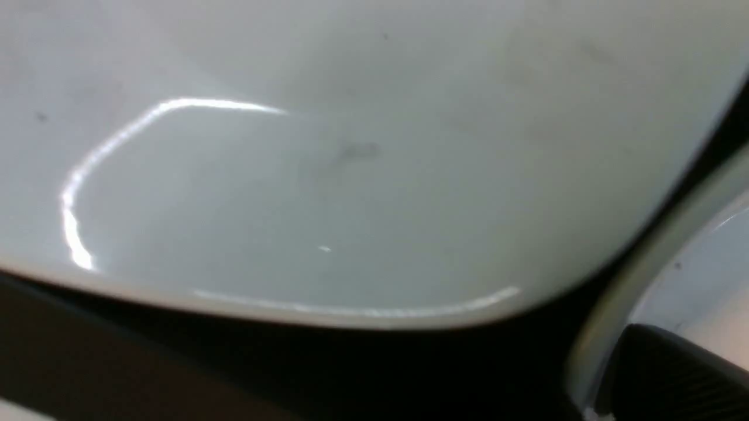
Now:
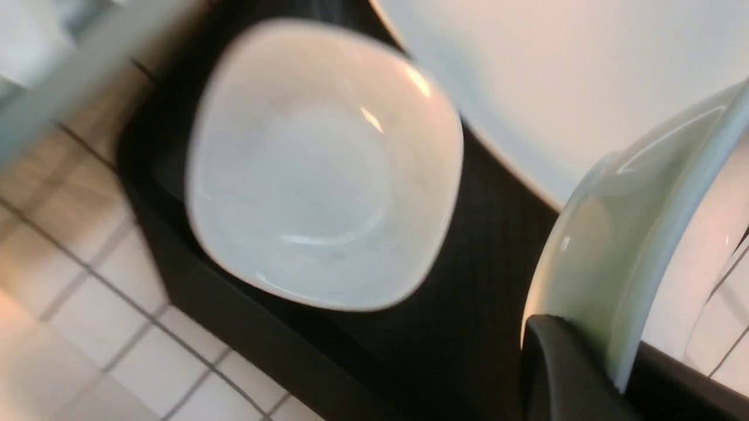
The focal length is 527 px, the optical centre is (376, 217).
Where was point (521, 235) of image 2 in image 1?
out of view
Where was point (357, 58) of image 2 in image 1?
out of view
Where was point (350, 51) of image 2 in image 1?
out of view
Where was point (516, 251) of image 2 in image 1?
out of view
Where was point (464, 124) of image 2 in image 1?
out of view
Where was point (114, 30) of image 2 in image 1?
out of view
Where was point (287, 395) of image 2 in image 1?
out of view
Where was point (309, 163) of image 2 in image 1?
out of view
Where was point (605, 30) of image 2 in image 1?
out of view
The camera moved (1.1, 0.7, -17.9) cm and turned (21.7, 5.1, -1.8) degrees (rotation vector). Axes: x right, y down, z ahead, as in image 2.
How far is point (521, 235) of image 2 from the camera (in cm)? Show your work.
Match in image 1: out of view, so can't triangulate
Estimated depth ≈ 28.9 cm
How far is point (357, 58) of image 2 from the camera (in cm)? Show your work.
Match in image 1: out of view, so can't triangulate
Estimated depth ≈ 24.2 cm
